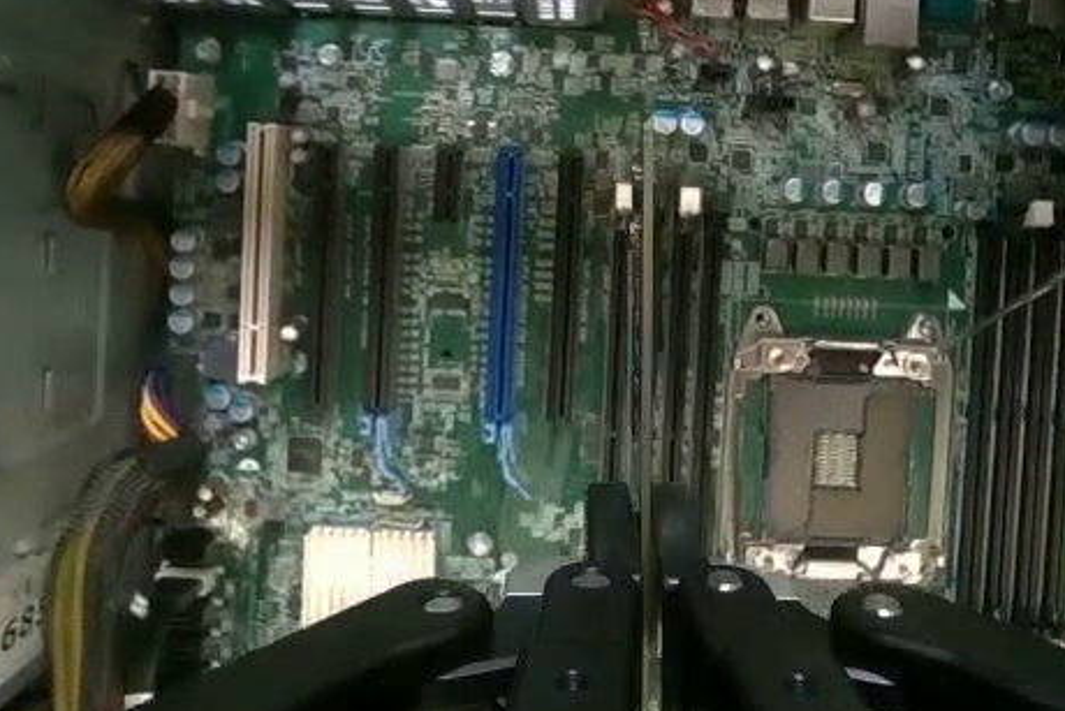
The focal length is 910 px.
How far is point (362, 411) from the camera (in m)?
0.306
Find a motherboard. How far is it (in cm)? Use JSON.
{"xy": [485, 267], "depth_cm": 31.2}
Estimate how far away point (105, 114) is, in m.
0.280
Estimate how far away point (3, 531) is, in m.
0.240
